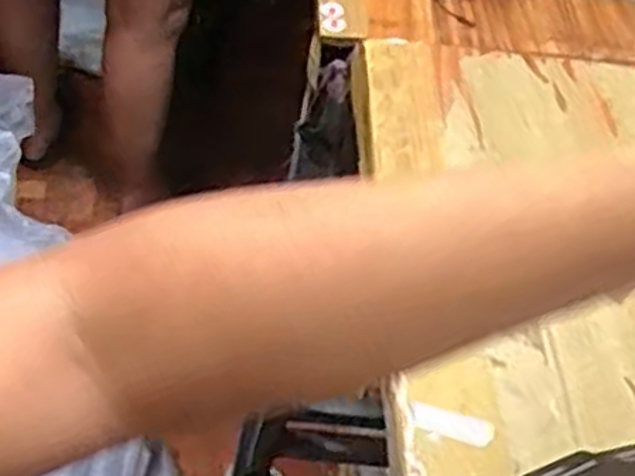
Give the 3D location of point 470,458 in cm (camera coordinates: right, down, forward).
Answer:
(6.5, 9.7, 39.9)

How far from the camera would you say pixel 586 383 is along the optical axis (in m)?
0.432

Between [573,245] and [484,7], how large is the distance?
0.406 meters

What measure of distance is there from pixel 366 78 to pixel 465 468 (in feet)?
0.827

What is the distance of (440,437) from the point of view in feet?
1.321

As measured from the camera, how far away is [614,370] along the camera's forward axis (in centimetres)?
44.0

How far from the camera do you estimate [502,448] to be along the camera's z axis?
404mm

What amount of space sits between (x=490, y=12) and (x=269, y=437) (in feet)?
1.753

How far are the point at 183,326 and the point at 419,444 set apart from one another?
17.5 centimetres

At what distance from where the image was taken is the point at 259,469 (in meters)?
1.011

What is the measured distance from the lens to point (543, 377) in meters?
0.430

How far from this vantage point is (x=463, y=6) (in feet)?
2.071

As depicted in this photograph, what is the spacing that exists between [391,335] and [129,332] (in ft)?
0.264

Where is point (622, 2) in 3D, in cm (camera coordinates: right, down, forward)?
(20.8, -16.4, 65.9)

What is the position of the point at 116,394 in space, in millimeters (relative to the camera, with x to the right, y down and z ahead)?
(-61, 48, 261)

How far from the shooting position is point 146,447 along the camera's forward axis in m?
1.051

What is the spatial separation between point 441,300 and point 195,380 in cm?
7.8

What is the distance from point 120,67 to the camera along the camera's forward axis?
1.289 metres
